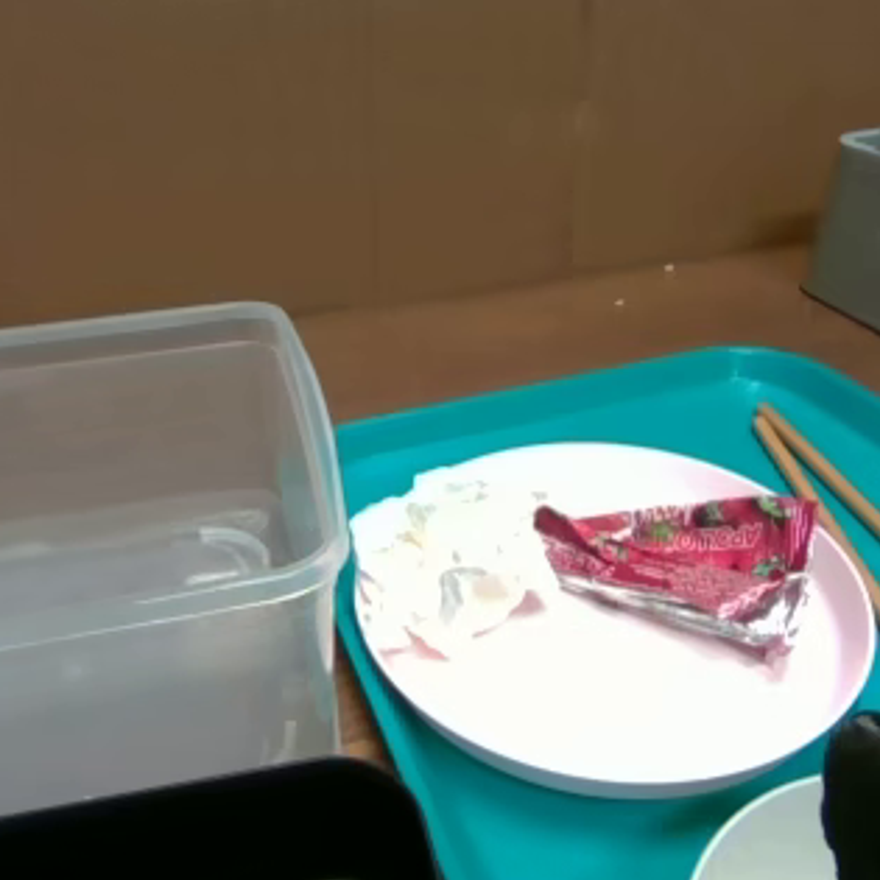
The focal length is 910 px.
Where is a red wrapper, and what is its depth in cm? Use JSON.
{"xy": [702, 565], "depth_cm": 32.6}
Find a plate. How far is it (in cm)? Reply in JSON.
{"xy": [602, 702], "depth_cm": 30.8}
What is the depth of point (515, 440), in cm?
46.2
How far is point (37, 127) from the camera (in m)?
0.52
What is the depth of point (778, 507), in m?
0.32
